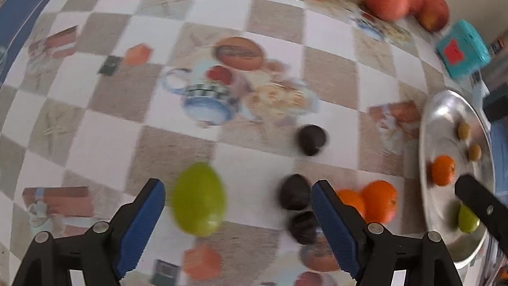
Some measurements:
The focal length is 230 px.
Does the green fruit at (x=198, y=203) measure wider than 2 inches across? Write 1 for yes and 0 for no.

0

